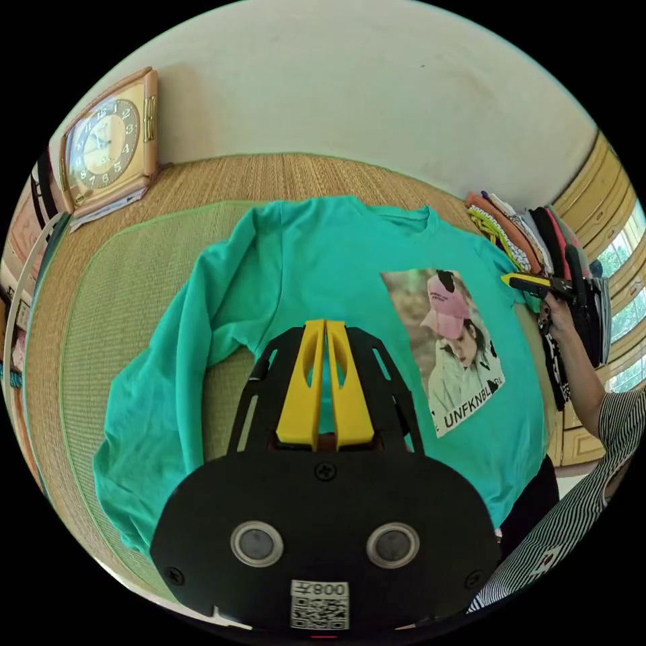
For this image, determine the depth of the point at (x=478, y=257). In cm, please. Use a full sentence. The camera is separated from the point at (x=478, y=257) by 40.7 centimeters.
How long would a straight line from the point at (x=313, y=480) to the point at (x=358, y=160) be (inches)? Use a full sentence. Taking depth into account, the point at (x=313, y=480) and the point at (x=358, y=160) are 28.2 inches apart.
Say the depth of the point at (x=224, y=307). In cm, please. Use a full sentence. The point at (x=224, y=307) appears at a camera distance of 20.7 centimeters.
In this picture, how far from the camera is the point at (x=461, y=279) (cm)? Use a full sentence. The point at (x=461, y=279) appears at a camera distance of 34.4 centimeters.
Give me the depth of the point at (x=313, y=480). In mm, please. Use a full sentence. The point at (x=313, y=480) is at a depth of 44 millimeters.
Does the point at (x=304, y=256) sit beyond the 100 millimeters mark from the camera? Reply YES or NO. YES.
